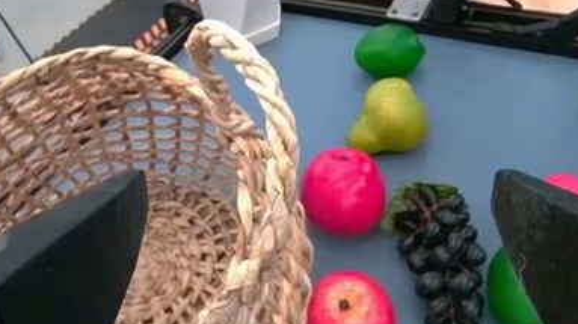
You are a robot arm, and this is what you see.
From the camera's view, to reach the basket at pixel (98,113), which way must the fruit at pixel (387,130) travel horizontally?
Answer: left
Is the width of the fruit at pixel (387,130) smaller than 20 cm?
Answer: Yep
